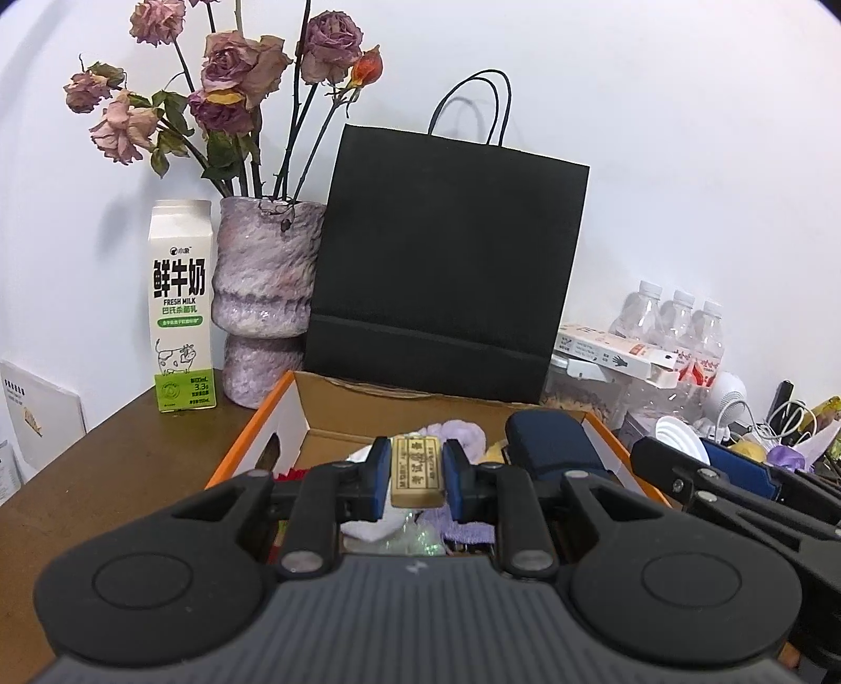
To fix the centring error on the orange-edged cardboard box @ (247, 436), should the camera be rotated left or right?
Left
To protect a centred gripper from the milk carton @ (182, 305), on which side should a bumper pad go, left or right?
Left
